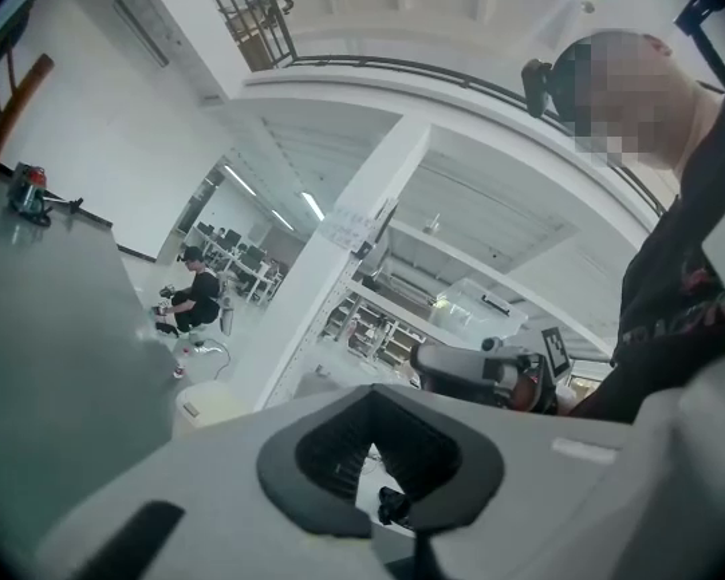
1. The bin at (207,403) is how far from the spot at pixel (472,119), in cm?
~222.7 centimeters
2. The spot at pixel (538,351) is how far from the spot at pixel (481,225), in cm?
~243.7 centimeters
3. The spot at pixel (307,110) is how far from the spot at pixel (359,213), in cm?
~184.0 centimeters
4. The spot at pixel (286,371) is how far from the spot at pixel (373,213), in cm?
~101.6 centimeters
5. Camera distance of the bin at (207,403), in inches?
~25.3 inches
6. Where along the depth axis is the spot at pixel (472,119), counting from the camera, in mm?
~1069 millimeters
